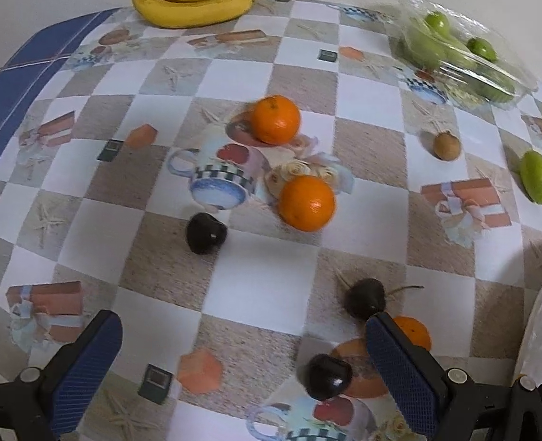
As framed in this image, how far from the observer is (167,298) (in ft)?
0.611

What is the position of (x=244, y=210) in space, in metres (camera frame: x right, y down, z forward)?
(-0.020, -0.007, 0.213)

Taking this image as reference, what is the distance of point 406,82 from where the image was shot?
10.66 inches

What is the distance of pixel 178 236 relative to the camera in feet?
0.671

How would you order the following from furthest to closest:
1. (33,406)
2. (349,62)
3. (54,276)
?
(349,62), (54,276), (33,406)

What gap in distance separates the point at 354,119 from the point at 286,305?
0.172 meters

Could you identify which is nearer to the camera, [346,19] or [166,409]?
[166,409]

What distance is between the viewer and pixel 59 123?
0.256 meters

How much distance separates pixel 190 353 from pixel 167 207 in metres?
0.110

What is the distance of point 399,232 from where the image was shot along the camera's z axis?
8.10 inches

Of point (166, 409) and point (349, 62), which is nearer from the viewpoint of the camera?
point (166, 409)

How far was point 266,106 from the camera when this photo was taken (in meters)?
0.212

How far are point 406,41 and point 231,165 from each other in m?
0.259

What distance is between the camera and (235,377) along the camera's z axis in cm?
16.6

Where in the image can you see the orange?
[412,332]

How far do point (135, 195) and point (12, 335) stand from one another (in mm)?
173

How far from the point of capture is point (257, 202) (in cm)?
21.5

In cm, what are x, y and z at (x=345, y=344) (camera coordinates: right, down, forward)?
(5.0, 8.0, 17.5)
